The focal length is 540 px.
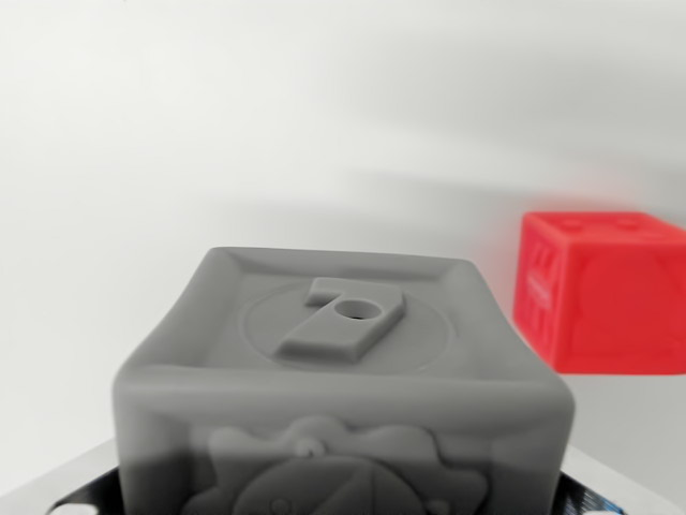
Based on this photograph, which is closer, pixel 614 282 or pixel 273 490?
pixel 273 490

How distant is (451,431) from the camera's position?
7.1cm

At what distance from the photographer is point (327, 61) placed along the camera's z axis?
0.226 meters

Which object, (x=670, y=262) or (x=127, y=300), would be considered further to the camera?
(x=127, y=300)

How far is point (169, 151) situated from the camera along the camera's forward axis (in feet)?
0.776

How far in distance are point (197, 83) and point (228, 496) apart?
194mm

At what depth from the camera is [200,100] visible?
0.230 metres

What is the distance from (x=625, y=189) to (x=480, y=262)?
70mm

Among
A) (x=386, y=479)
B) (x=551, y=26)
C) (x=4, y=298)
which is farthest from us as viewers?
(x=4, y=298)

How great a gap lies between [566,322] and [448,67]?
11.3cm

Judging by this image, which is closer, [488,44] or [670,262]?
[670,262]

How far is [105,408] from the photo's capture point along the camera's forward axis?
0.895 ft

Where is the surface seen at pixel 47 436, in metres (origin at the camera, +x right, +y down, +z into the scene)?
(-0.154, 0.090, 0.277)

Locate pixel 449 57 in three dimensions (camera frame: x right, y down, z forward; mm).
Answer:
(41, -83, 225)

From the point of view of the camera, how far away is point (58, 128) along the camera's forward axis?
0.768 feet

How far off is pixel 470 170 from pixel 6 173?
20.3 centimetres

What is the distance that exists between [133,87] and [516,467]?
0.217m

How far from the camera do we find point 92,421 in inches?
10.82

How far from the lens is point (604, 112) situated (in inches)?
9.10

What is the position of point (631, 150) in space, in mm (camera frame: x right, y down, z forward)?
(121, -47, 236)

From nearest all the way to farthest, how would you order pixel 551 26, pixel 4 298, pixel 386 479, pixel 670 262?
1. pixel 386 479
2. pixel 670 262
3. pixel 551 26
4. pixel 4 298

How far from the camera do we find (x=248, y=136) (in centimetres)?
23.5

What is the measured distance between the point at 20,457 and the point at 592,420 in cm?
29.2
